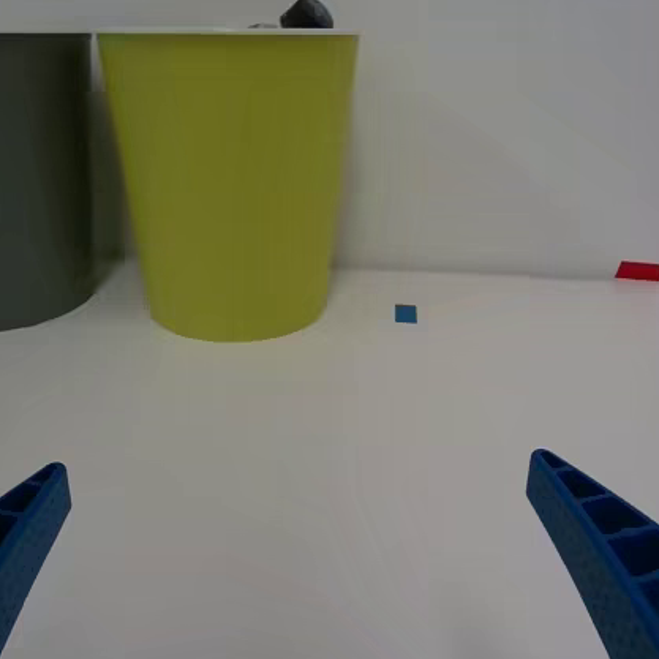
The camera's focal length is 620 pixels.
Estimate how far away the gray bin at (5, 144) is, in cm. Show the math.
True span ≈ 22.7 cm
Edges: (7, 35), (7, 327)
Span in the image = 327 - 35 = 292 px
Depth = focal length × true span / span in the image = 620 × 22.7 / 292 = 48.2 cm
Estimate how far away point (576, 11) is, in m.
0.536
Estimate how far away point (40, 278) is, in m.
0.505
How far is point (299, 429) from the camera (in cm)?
39.0
